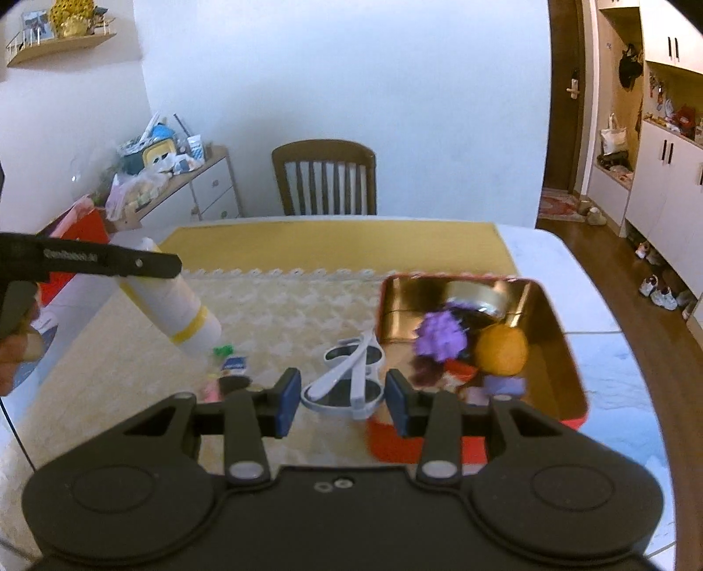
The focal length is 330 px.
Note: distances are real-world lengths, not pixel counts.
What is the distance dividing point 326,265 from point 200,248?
273 mm

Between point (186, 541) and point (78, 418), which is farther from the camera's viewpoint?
point (78, 418)

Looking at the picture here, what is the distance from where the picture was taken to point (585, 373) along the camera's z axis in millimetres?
288

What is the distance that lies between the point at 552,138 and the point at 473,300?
9.539 ft

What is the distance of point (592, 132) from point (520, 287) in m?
2.87

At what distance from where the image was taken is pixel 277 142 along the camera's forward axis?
115.9 centimetres

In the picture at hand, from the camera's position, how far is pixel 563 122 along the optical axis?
6.747 feet

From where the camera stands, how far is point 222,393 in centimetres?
31.8

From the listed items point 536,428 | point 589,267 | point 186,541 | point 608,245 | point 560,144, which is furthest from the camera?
point 560,144

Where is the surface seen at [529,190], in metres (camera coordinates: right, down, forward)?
(0.756, -0.452, 1.127)

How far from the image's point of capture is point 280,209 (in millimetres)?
1353

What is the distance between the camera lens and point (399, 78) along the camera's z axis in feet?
3.11

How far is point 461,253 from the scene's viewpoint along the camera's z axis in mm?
484

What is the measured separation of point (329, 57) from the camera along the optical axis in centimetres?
92.4

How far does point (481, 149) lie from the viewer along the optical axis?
3.503ft

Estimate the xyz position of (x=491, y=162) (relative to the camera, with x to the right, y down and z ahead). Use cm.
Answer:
(56.8, -53.5, 109.4)

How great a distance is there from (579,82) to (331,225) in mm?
2932

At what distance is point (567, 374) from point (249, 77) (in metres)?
1.31

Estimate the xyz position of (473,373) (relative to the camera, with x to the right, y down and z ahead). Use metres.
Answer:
(0.117, 0.066, 0.274)

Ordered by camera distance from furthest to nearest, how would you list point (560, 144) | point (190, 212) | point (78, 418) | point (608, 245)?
1. point (560, 144)
2. point (608, 245)
3. point (190, 212)
4. point (78, 418)

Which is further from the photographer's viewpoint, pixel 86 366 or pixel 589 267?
pixel 589 267

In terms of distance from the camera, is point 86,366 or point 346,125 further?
point 346,125

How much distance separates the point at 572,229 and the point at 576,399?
2438 millimetres
